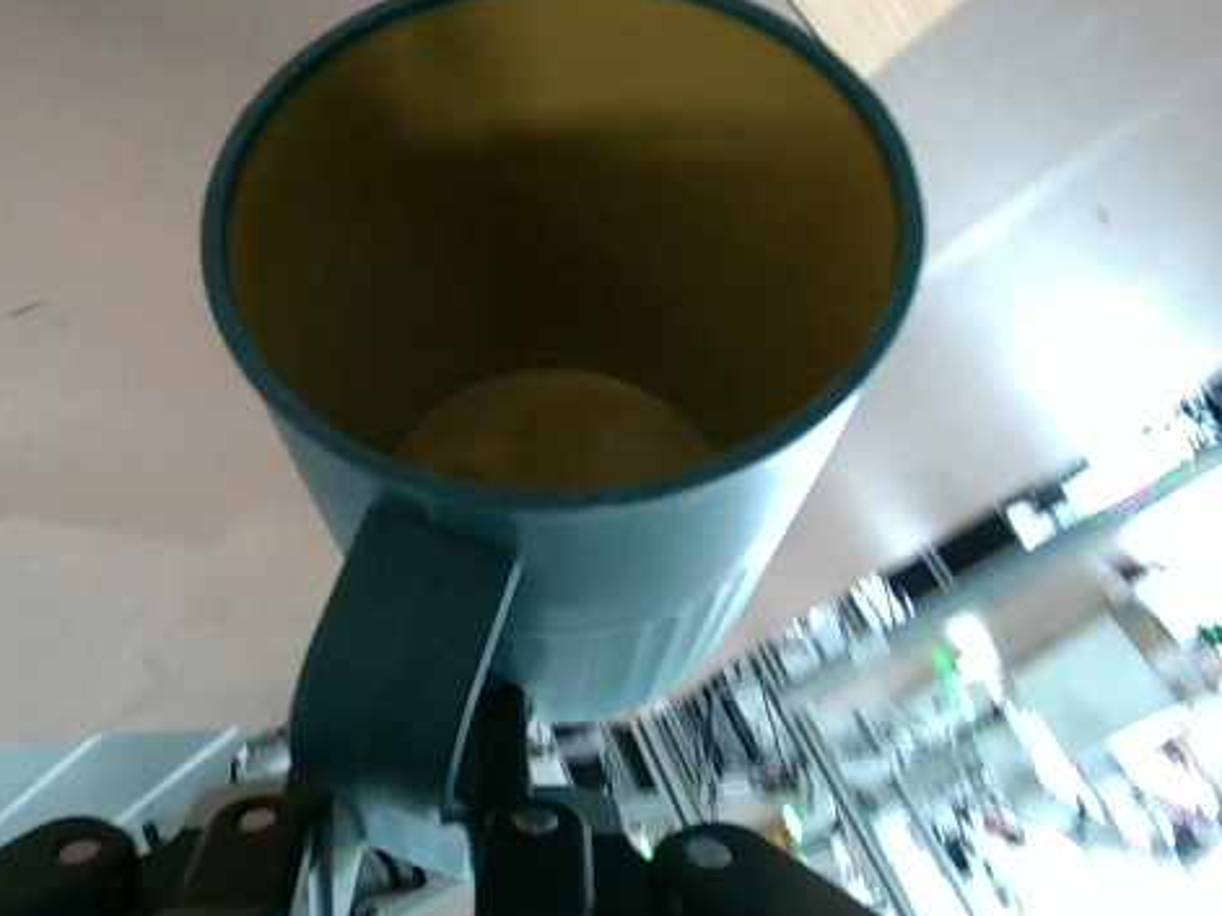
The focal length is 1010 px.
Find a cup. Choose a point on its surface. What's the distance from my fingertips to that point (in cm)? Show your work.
Where the fingertips would meet: at (419, 780), depth ~ 16.4 cm
Cup: at (569, 286), depth ~ 18.4 cm
Forward = object depth - fingertip depth = 18.4 - 16.4 = 2.0 cm
Right of the fingertips ~ 2.6 cm
Down from the fingertips ~ -8.3 cm
Distance = sqrt(forward**2 + right**2 + down**2) = sqrt(2.0**2 + 2.6**2 + (-8.3)**2) = 8.9 cm
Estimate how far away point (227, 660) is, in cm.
91.6
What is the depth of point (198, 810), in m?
0.127
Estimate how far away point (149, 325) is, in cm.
54.4
